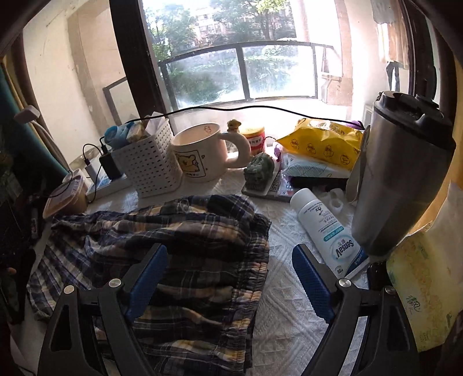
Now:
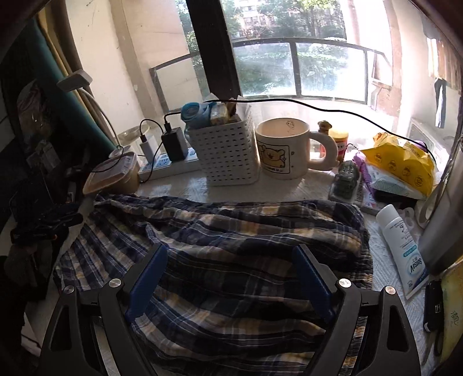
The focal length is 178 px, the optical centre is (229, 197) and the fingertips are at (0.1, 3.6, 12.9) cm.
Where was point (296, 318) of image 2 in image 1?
[179, 305]
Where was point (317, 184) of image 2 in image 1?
[234, 181]
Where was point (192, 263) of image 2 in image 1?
[103, 261]
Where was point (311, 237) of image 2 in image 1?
[175, 230]
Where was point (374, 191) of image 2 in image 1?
[290, 178]
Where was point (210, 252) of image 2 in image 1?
[109, 249]
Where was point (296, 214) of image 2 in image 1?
[173, 210]
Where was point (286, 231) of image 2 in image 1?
[163, 226]
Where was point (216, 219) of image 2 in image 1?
[120, 224]
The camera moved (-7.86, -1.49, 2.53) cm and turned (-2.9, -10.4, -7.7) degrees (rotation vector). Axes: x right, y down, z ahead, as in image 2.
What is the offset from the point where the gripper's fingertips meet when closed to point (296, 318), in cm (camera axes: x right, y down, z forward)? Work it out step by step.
Match in image 1: (179, 305)
Lens distortion: too large to triangulate
Depth: about 10.4 cm
Right of the camera: about 5.0 cm
Down from the camera: about 9.1 cm
Offset = (right, down, depth) - fingertips = (5.0, 9.1, 10.4) - (0.1, 3.6, 12.9) = (4.9, 5.5, -2.5) cm
If I closed now, would that point be between the fingertips? no
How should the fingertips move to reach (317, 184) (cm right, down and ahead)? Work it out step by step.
Match in image 1: (234, 181)
Lens distortion: too large to triangulate
Depth: about 26.7 cm
Right of the camera: about 14.4 cm
Down from the camera: about -2.3 cm
Offset = (right, down, depth) - fingertips = (14.4, -2.3, 26.7) - (0.1, 3.6, 12.9) = (14.3, -5.9, 13.8) cm
If I closed now, would that point be between the fingertips? no
